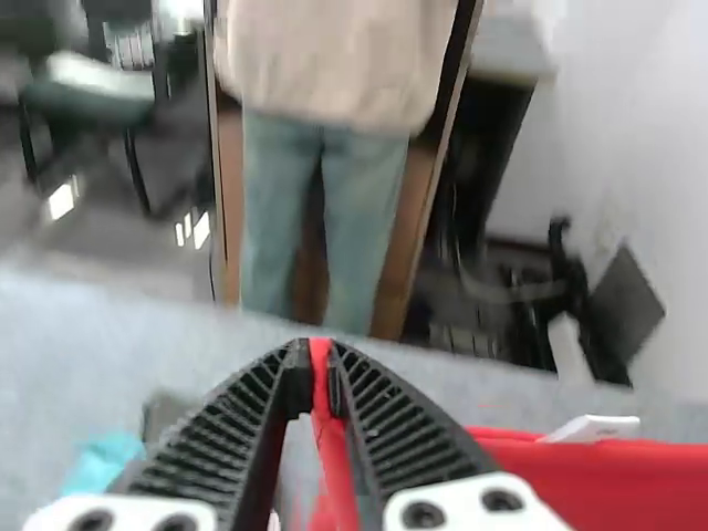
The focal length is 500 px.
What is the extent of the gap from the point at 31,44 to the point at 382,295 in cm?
145.7

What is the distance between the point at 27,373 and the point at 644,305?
4.319 ft

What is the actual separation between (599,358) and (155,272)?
131.9cm

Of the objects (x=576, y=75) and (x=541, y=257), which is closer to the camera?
(x=576, y=75)

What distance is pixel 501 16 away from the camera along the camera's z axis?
1.72 metres

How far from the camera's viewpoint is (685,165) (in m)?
1.18

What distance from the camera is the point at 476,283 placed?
5.792 feet

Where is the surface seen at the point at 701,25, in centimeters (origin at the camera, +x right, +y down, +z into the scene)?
(84.9, -55.3, 117.2)

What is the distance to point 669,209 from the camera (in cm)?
121.5

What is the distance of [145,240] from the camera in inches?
66.24

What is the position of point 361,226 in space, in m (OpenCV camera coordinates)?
(0.040, -0.069, 0.999)

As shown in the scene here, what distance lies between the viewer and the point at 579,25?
4.867 ft

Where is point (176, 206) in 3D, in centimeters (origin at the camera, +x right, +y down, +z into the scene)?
(-59.7, -19.8, 182.7)

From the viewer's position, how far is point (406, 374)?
546mm

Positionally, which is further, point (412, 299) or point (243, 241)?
point (412, 299)

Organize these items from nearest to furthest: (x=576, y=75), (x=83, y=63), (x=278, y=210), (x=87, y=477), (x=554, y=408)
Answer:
1. (x=87, y=477)
2. (x=554, y=408)
3. (x=278, y=210)
4. (x=576, y=75)
5. (x=83, y=63)

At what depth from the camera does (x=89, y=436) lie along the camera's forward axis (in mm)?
447

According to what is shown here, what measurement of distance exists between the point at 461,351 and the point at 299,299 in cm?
54.6

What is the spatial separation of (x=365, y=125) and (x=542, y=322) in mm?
991

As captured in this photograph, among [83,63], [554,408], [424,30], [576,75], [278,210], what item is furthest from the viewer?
[83,63]

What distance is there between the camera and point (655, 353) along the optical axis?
47.83 inches

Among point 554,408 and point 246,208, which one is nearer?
point 554,408

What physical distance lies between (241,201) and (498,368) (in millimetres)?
749
